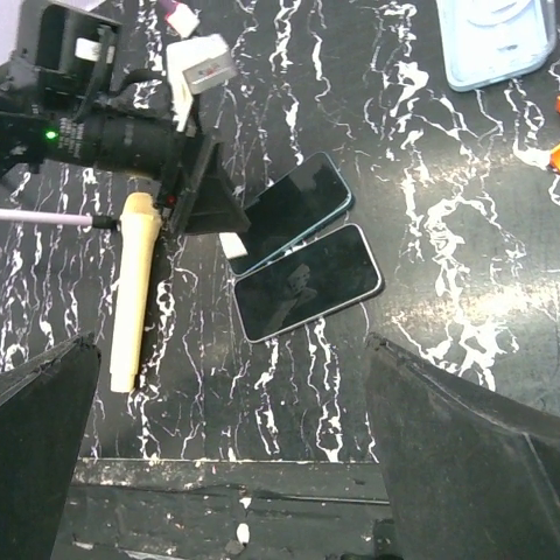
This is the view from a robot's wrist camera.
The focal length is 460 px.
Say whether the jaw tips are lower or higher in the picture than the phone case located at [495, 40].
lower
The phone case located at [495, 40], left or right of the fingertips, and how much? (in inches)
right by 9.0
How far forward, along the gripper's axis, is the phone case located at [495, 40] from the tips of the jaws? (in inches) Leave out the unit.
13.3
